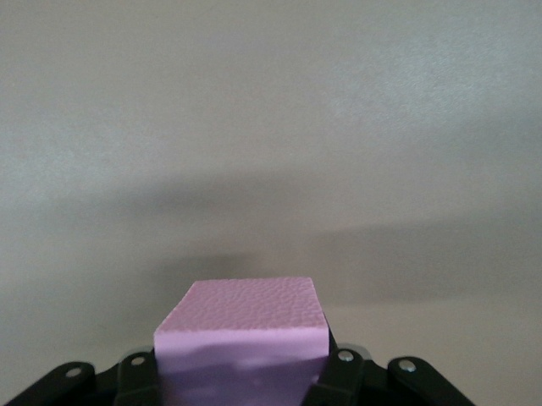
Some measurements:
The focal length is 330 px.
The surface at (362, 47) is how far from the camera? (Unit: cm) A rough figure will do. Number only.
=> 24
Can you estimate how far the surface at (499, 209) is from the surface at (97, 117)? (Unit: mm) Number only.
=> 321
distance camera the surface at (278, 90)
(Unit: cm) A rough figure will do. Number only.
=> 25
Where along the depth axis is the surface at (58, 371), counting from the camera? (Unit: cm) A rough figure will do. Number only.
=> 10
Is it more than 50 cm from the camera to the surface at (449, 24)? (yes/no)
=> No.
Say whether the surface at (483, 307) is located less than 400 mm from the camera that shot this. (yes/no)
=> Yes.
